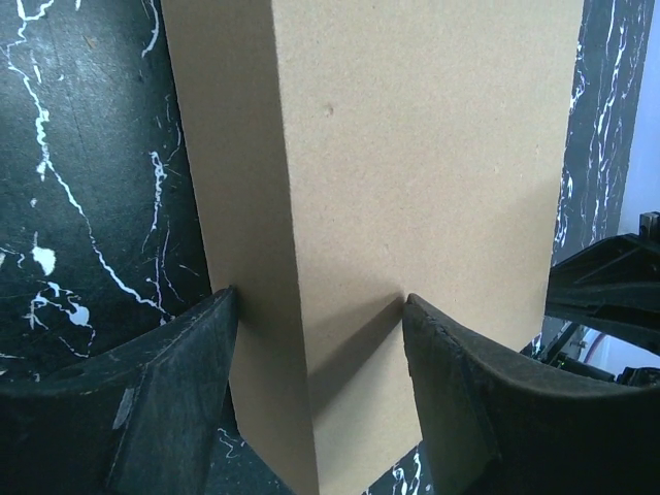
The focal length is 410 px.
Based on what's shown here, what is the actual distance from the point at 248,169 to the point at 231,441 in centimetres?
13.7

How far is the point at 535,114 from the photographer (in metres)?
0.18

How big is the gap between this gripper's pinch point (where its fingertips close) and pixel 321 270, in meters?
0.04

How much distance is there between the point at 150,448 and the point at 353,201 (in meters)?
0.08

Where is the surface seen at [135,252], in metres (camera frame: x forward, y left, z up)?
(0.141, 0.066, -0.001)

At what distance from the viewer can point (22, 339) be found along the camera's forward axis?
124 millimetres

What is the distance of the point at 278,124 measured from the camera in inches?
3.88

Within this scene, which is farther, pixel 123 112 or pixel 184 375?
pixel 123 112

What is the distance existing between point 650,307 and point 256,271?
0.782 ft

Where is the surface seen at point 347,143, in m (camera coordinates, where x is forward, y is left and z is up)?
(0.112, -0.007, 0.029)

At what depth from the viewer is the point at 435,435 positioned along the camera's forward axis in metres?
0.10

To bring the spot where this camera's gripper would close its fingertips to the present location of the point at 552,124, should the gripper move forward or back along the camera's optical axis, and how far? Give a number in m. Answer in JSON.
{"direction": "forward", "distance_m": 0.047}

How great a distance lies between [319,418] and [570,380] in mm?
81

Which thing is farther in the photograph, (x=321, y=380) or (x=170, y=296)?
(x=170, y=296)

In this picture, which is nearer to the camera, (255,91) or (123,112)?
(255,91)

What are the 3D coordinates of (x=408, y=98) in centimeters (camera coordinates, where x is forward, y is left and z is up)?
(12.4, -2.7, 4.7)

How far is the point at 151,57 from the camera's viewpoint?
131 mm

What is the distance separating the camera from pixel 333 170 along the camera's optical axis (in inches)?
4.36

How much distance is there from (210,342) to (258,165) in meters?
0.05

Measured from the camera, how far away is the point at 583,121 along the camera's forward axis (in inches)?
15.87

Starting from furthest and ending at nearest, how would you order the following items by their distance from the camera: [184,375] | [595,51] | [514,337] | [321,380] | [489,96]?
[595,51], [514,337], [489,96], [321,380], [184,375]

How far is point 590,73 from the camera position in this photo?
38.9 centimetres

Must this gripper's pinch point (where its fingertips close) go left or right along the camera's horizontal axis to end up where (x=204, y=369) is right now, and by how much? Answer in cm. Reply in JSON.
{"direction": "left", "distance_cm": 3.1}

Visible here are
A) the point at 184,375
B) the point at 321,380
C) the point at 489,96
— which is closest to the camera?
the point at 184,375

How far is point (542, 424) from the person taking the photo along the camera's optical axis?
2.12 inches

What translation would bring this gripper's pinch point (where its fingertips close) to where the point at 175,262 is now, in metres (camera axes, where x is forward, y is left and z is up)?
(0.003, 0.054, 0.014)
